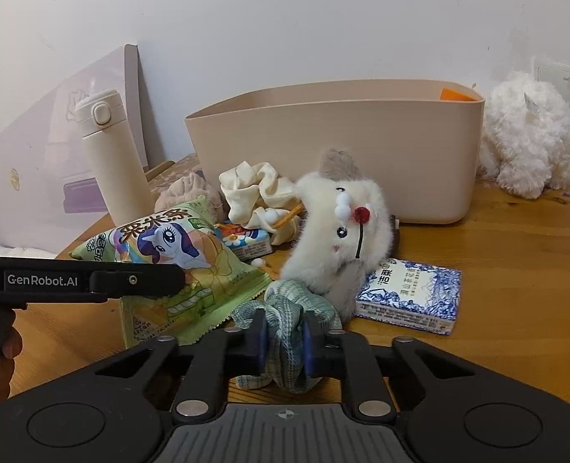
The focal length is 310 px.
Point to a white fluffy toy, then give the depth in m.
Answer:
(524,138), 0.254 m

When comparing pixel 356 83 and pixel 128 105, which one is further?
pixel 128 105

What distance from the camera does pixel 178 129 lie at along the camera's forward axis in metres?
0.653

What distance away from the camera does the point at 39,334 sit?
221 mm

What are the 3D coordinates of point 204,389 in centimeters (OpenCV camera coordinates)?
(-1.8, 3.6, 6.2)

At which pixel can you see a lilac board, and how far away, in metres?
(52, 155), 0.717 metres

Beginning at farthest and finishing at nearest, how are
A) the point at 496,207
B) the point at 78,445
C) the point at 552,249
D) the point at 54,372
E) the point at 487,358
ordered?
the point at 496,207, the point at 552,249, the point at 54,372, the point at 487,358, the point at 78,445

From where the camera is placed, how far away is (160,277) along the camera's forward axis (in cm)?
15.8

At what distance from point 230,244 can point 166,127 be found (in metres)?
0.527

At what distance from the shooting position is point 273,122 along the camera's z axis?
0.809ft

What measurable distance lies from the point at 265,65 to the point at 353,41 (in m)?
0.168

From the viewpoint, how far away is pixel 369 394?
61 millimetres

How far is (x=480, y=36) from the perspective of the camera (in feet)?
1.191

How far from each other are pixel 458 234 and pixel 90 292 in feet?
0.927

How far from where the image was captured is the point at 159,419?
0.049m

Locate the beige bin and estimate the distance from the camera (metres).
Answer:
(398, 146), 0.227 metres

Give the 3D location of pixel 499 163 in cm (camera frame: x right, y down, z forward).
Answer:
(26.4, -8.8, 30.9)

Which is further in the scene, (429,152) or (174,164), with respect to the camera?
(174,164)

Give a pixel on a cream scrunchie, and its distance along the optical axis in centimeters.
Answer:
[253,193], 25.6 centimeters

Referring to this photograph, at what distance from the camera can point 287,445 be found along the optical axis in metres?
0.045

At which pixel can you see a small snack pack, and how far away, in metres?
[246, 241], 0.260 metres

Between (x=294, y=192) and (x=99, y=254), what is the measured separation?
6.08 inches

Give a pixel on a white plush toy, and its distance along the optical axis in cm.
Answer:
[341, 230], 18.3 cm
